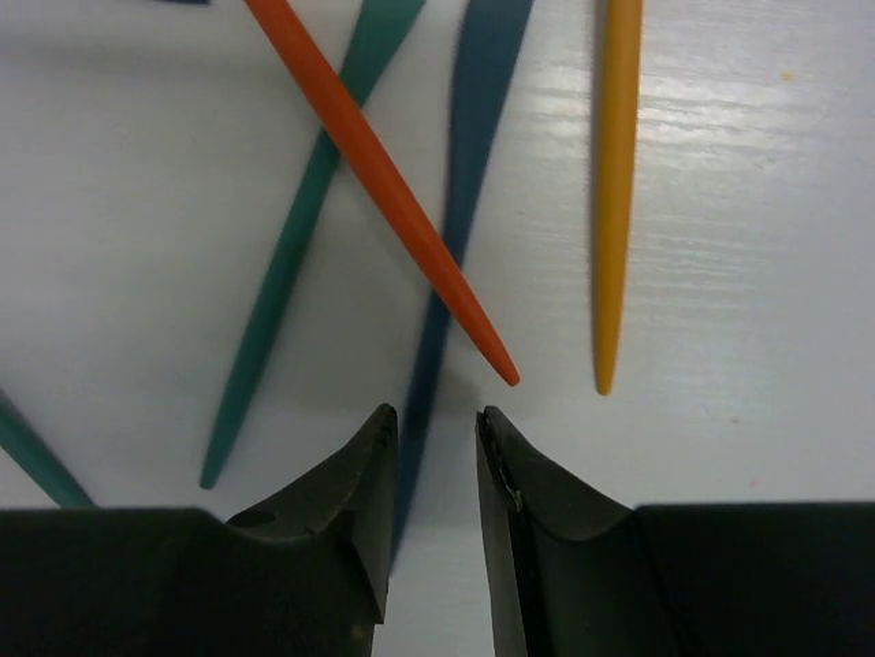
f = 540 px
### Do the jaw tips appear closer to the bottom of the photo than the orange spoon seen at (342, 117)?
Yes.

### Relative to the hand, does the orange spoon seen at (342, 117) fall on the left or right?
Left.

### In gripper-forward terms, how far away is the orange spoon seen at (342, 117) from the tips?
3.9 centimetres.

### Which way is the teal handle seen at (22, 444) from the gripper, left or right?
Left.

